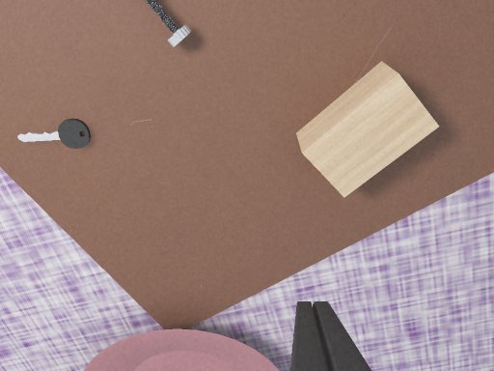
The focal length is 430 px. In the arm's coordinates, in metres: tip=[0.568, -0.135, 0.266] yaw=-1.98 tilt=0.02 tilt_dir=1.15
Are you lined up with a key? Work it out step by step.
Key: pixel (63, 133)
Spot straight below the gripper: (268, 96)
Offset right in the image ≈ -0.136 m
Offset up in the image ≈ -0.028 m
Image right, in the arm's axes = (cos(yaw), sin(yaw)) = (cos(-1.98), sin(-1.98)) = (-0.398, -0.917)
Image up, in the arm's axes = (-sin(yaw), cos(yaw)) = (0.917, -0.398)
Move = offset right · image right + offset up · image up = -0.136 · (-0.398, -0.917) + (-0.028) · (0.917, -0.398) = (0.028, 0.136) m
New position = tip + move = (0.568, -0.135) + (0.028, 0.136) = (0.596, 0.001) m
Length of the move = √(0.028² + 0.136²) = 0.139 m
Lined up (within 0.02 m)? 0.139 ≥ 0.02, so no
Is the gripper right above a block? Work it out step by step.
Block: pixel (365, 129)
Spot straight below the gripper: (268, 96)
Offset right in the image ≈ 0.055 m
Offset up in the image ≈ -0.009 m
Image right, in the arm's axes = (cos(yaw), sin(yaw)) = (cos(-1.98), sin(-1.98)) = (-0.398, -0.917)
Image up, in the arm's axes = (-sin(yaw), cos(yaw)) = (0.917, -0.398)
Move = offset right · image right + offset up · image up = 0.055 · (-0.398, -0.917) + (-0.009) · (0.917, -0.398) = (-0.030, -0.047) m
New position = tip + move = (0.568, -0.135) + (-0.030, -0.047) = (0.538, -0.182) m
Length of the move = √((-0.030)² + (-0.047)²) = 0.056 m
Lined up (within 0.02 m)? 0.056 ≥ 0.02, so no
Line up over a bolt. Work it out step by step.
Bolt: pixel (169, 23)
Spot straight below the gripper: (268, 96)
Offset right in the image ≈ -0.060 m
Offset up in the image ≈ 0.044 m
Image right, in the arm's axes = (cos(yaw), sin(yaw)) = (cos(-1.98), sin(-1.98)) = (-0.398, -0.917)
Image up, in the arm's axes = (-sin(yaw), cos(yaw)) = (0.917, -0.398)
Move = offset right · image right + offset up · image up = -0.060 · (-0.398, -0.917) + 0.044 · (0.917, -0.398) = (0.064, 0.038) m
New position = tip + move = (0.568, -0.135) + (0.064, 0.038) = (0.632, -0.097) m
Length of the move = √(0.064² + 0.038²) = 0.074 m
Already lined up (within 0.02 m)? 0.074 ≥ 0.02, so no
